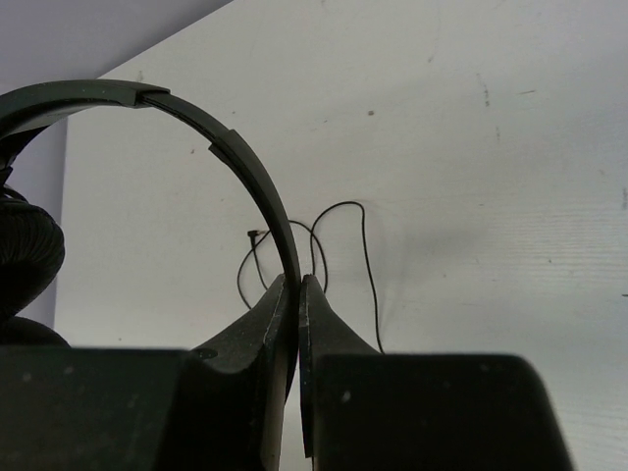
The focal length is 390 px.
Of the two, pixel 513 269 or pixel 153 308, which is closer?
pixel 513 269

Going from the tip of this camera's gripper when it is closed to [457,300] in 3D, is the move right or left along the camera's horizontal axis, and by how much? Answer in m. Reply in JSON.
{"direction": "right", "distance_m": 0.131}

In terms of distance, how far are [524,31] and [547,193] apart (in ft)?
0.459

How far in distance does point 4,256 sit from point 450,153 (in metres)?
0.326

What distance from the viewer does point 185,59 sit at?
0.586m

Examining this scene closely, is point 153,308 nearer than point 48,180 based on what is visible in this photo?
Yes

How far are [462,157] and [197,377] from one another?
0.347 m

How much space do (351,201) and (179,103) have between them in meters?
0.301

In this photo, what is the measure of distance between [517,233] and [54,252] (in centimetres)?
31.3

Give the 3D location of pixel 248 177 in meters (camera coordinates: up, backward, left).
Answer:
(0.019, -0.114, 0.020)

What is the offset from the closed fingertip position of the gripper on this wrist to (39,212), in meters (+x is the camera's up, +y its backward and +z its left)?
(0.028, -0.001, 0.102)

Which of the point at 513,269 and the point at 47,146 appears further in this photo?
the point at 47,146

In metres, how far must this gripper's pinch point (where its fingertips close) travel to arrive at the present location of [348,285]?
0.250

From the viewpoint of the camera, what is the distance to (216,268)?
50.9cm

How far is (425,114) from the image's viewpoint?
0.363m

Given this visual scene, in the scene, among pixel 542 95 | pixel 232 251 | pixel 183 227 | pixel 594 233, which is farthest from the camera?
pixel 183 227

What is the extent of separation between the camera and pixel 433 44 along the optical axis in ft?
1.194

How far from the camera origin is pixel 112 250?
0.663 m

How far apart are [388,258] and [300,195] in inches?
5.07

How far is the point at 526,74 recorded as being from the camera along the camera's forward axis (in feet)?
1.036

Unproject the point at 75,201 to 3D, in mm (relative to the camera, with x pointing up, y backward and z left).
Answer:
(79, -758, 476)

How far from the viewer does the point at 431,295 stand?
1.134 feet

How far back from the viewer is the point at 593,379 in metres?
0.274

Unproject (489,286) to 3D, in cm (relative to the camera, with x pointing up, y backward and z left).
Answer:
(-3.7, -31.9, -14.6)

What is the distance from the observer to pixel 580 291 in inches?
11.14

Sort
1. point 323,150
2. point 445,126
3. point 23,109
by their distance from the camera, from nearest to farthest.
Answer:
point 23,109 → point 445,126 → point 323,150

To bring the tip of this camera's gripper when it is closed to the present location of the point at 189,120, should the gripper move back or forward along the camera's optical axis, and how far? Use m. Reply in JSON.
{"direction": "back", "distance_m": 0.039}
